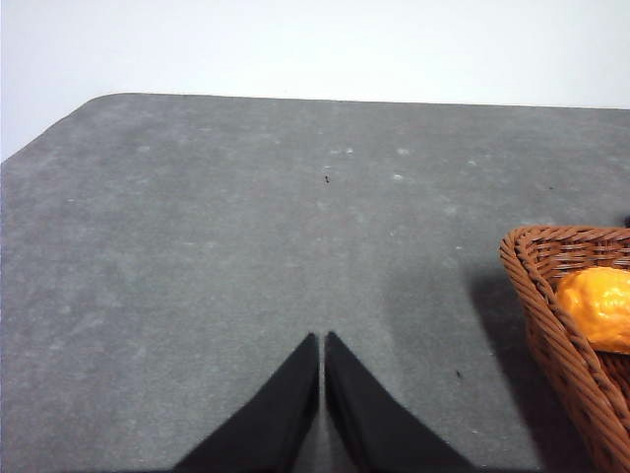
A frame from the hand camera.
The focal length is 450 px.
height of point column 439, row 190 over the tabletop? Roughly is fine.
~0 cm
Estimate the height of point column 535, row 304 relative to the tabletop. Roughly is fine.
~6 cm
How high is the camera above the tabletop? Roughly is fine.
~21 cm
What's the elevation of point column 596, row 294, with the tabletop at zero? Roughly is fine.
~6 cm
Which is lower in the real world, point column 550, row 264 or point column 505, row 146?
point column 505, row 146
